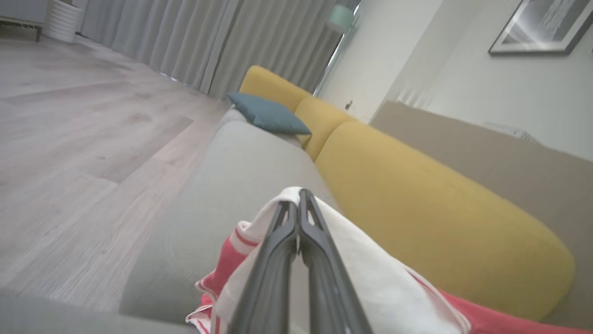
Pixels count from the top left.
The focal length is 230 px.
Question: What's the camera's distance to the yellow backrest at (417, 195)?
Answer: 2.2 ft

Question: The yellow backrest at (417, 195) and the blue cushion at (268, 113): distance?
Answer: 3.5 ft

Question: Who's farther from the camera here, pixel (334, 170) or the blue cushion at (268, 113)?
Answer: the blue cushion at (268, 113)

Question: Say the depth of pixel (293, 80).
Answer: 10.9 ft

